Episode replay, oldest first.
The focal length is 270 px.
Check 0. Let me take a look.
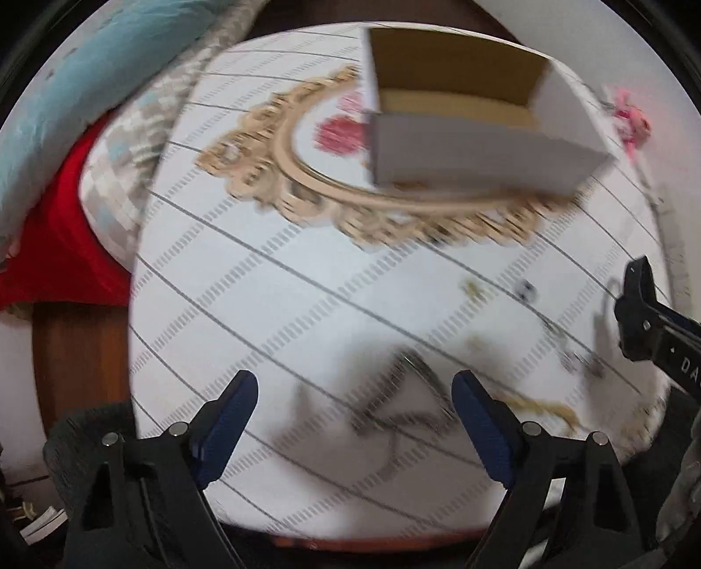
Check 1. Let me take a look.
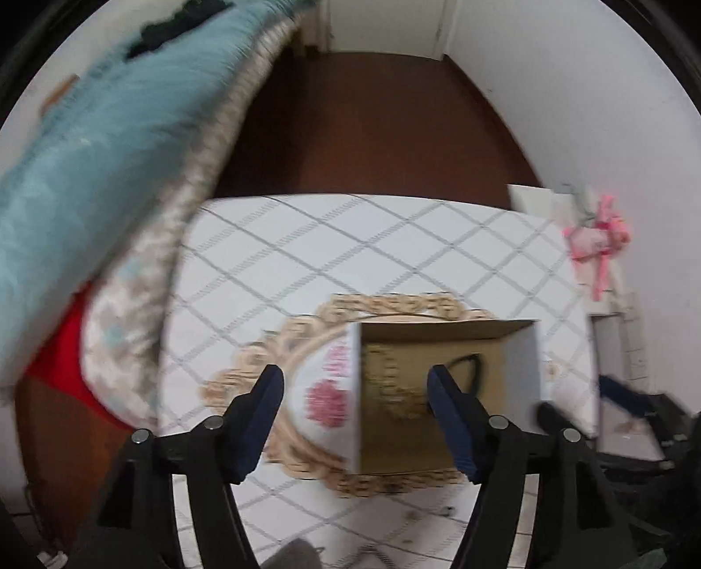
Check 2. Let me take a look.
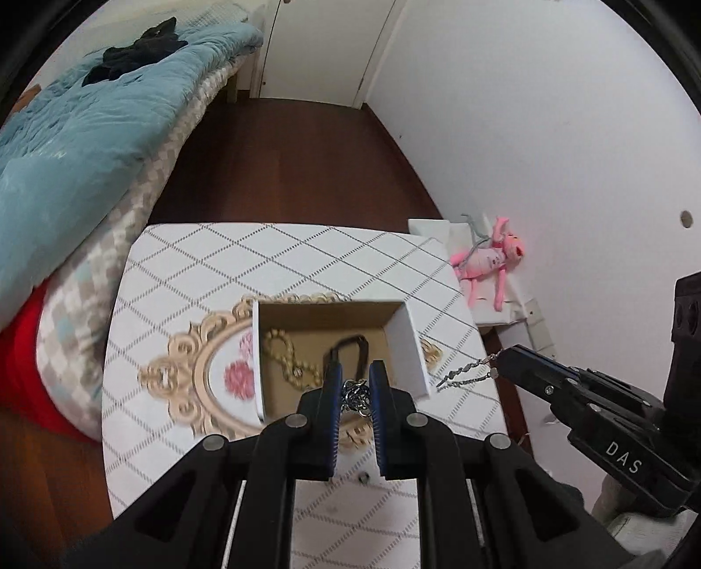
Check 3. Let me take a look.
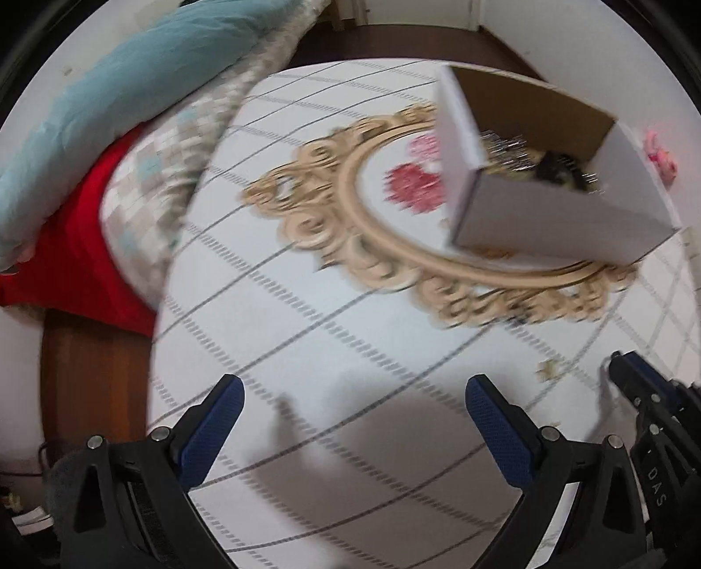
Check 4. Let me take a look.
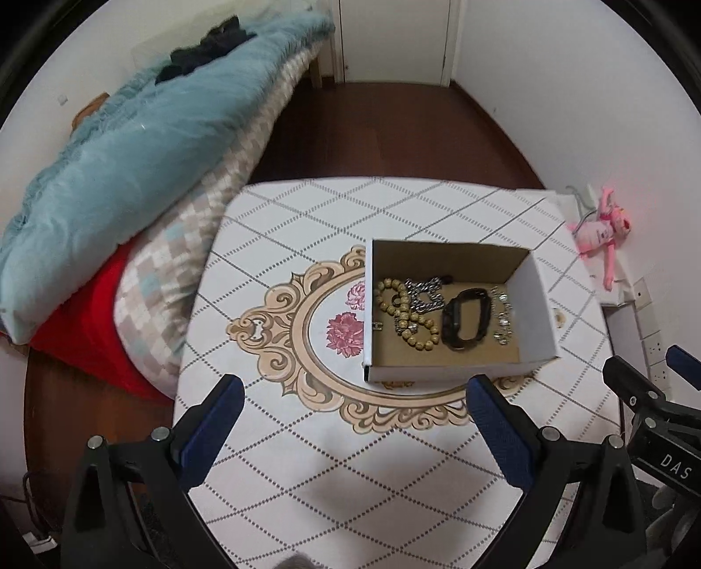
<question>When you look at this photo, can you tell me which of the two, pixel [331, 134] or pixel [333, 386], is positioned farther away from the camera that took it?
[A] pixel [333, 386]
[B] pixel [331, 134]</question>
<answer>[B] pixel [331, 134]</answer>
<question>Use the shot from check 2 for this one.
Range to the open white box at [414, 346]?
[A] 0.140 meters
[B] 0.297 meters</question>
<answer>[B] 0.297 meters</answer>
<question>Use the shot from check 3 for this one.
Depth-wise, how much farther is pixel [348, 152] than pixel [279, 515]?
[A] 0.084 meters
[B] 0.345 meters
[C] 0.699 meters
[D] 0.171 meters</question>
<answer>[A] 0.084 meters</answer>
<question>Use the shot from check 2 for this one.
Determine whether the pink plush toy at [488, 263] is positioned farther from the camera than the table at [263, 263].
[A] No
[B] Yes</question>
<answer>[B] Yes</answer>
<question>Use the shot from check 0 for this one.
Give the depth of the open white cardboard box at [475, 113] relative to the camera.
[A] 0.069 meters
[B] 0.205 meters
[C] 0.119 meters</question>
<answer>[B] 0.205 meters</answer>
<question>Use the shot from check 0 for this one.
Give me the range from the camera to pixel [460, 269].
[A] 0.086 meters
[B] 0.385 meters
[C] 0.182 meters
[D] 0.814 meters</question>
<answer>[C] 0.182 meters</answer>
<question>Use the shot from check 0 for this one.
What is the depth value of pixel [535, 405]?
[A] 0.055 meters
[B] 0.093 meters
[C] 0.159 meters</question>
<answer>[C] 0.159 meters</answer>
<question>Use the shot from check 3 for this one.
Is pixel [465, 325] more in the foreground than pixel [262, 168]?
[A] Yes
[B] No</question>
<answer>[A] Yes</answer>
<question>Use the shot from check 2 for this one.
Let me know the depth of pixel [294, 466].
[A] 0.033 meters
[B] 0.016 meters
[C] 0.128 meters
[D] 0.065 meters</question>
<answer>[D] 0.065 meters</answer>
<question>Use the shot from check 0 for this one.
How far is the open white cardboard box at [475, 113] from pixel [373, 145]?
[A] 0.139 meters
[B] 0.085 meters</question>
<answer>[A] 0.139 meters</answer>
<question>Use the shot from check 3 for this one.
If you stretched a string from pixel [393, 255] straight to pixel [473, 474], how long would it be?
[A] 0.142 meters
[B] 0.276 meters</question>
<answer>[A] 0.142 meters</answer>
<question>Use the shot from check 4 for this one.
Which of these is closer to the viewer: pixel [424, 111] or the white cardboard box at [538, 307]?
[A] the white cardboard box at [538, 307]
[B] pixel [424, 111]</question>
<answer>[A] the white cardboard box at [538, 307]</answer>
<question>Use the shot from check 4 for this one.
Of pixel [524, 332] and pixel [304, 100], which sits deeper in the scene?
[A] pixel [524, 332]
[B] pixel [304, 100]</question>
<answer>[B] pixel [304, 100]</answer>
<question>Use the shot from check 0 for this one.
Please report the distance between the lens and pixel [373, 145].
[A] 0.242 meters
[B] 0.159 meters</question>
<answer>[B] 0.159 meters</answer>
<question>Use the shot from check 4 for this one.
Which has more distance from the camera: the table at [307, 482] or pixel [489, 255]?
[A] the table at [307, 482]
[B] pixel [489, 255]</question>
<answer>[B] pixel [489, 255]</answer>
